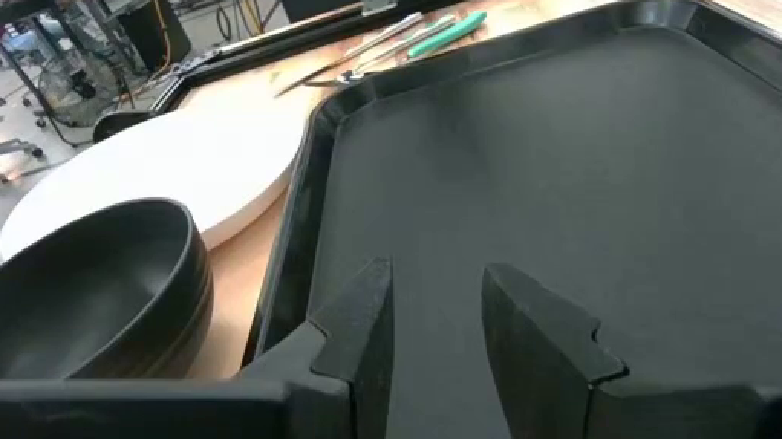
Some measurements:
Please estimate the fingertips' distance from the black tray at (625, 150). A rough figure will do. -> I estimate 9 in.
